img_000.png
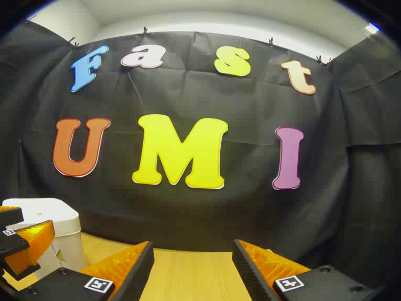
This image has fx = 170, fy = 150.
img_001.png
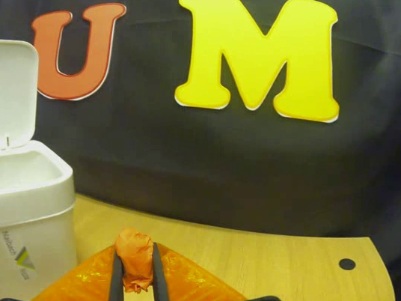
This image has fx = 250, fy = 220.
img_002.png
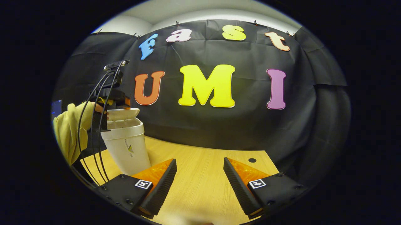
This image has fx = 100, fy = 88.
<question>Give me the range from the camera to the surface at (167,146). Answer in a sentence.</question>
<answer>It's 27.5 inches away.</answer>
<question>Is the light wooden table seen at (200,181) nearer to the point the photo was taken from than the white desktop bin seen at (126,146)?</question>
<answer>no</answer>
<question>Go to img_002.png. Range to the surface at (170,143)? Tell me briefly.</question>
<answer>Roughly 29.4 inches from the viewpoint.</answer>
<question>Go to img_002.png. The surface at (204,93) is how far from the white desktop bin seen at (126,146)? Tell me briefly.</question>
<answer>Around 21.1 inches, point to point.</answer>
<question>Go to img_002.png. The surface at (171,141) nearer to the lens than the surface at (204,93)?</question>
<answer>no</answer>
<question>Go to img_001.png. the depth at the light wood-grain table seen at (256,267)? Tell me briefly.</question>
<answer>About 18.5 inches.</answer>
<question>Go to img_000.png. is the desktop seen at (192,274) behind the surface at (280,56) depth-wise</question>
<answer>no</answer>
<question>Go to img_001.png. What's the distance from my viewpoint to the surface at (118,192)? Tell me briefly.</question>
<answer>Depth: 24.0 inches.</answer>
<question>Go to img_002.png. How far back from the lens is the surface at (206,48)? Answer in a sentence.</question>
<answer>It's about 21.7 inches away.</answer>
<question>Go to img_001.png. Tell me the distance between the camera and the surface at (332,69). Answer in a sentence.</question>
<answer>The surface at (332,69) sits about 17.1 inches away.</answer>
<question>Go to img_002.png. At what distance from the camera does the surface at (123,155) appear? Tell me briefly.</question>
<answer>11.6 inches or so.</answer>
